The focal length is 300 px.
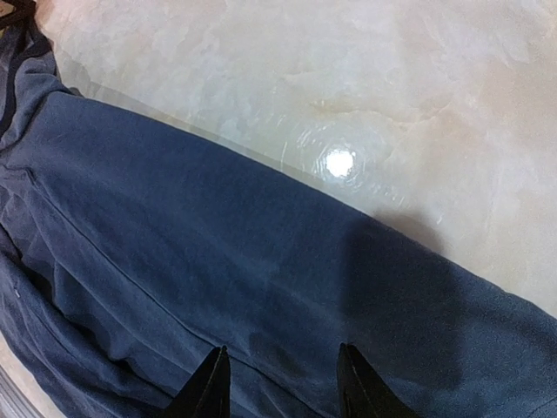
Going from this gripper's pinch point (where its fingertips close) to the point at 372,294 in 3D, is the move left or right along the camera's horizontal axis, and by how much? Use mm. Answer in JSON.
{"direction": "right", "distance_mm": 35}

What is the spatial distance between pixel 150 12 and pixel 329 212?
0.17 metres

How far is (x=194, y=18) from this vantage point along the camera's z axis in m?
0.14

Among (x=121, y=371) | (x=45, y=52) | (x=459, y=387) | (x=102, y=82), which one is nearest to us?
(x=459, y=387)

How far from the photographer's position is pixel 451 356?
9.8 cm

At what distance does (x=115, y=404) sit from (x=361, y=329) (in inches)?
5.89

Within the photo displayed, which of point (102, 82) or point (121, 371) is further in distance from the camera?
point (102, 82)

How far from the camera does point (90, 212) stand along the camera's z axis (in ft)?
0.47

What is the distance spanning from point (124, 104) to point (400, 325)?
18.9 cm

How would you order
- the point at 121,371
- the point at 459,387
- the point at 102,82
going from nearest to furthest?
1. the point at 459,387
2. the point at 121,371
3. the point at 102,82

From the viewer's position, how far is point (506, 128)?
0.10 metres

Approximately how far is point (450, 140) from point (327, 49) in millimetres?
69

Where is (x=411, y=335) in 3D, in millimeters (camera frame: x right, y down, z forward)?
(52, 51, 103)

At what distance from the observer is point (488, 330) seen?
3.74 inches

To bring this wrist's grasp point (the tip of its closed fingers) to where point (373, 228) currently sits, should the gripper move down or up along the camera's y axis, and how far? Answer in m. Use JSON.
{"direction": "up", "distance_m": 0.045}

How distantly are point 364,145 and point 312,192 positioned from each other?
30 millimetres

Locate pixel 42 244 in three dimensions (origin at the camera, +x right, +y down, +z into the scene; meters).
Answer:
(-0.178, 0.027, 0.172)

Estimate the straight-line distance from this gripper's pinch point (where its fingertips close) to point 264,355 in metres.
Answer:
0.03

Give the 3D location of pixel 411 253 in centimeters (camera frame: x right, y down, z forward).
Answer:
(5.1, 1.8, 10.8)

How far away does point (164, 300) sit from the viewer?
12.9 centimetres

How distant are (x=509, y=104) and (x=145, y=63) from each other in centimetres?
19.7

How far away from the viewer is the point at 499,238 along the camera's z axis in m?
0.10

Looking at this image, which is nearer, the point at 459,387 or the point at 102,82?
the point at 459,387

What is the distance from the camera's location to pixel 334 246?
115mm

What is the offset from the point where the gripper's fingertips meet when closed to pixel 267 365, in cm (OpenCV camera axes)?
(-0.7, 1.6, 2.4)

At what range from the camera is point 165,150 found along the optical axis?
13.6cm

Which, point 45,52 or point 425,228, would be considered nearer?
point 425,228
